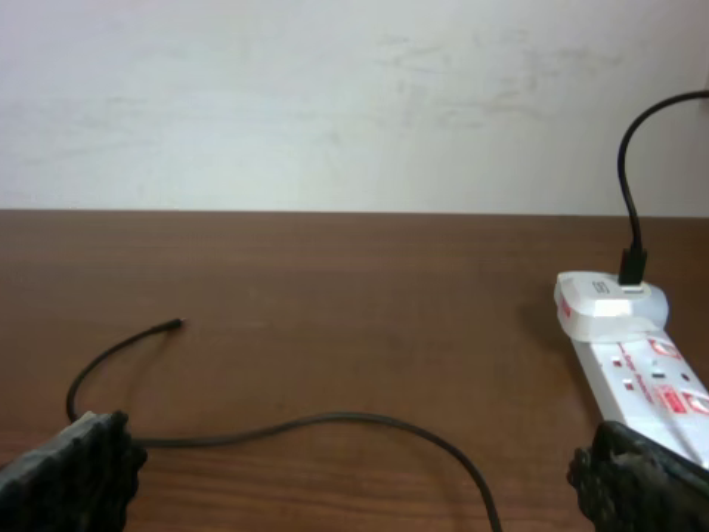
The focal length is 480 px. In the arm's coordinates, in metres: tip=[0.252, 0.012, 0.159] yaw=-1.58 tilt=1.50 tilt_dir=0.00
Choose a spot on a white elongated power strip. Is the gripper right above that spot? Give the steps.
White elongated power strip: at (652, 396)
Spot straight below the gripper: below the image
Gap right in the image ≈ 0.176 m
Gap up in the image ≈ 0.159 m
Image right, in the arm's axes = (cos(yaw), sin(yaw)) = (cos(-1.58), sin(-1.58)) = (-0.009, -1.000)
Image up, in the arm's axes = (-sin(yaw), cos(yaw)) = (1.000, -0.009)
Move = gap right × image right + gap up × image up = 0.176 × (-0.009, -1.000) + 0.159 × (1.000, -0.009) = (0.157, -0.177) m
New position = tip + move = (0.252, 0.012) + (0.157, -0.177) = (0.409, -0.165) m
Length of the move = √(0.157² + (-0.177)²) = 0.237 m
Lined up (within 0.02 m)? 0.237 ≥ 0.02, so no
